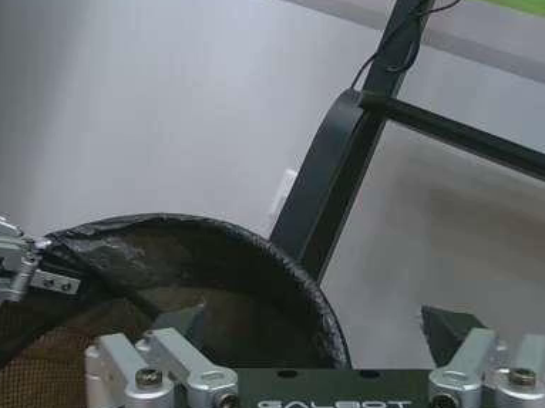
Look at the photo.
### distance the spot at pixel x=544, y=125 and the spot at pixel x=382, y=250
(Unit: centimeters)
29.8 cm

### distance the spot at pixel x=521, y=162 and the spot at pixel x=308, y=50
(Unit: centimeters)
47.5 cm

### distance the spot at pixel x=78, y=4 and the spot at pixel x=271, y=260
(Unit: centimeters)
96.2 cm

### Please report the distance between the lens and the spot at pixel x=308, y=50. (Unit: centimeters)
90.2 cm

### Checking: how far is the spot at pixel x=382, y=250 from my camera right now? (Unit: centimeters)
87.1 cm

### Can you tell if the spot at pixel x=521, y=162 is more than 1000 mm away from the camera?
Nope

